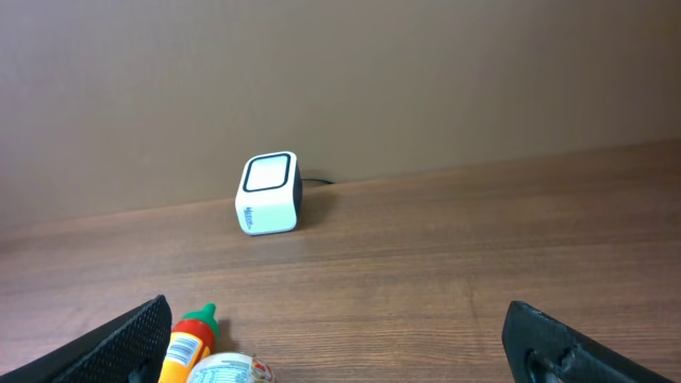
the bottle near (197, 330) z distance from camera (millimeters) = 313
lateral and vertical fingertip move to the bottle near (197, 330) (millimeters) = left by 129 / down by 175
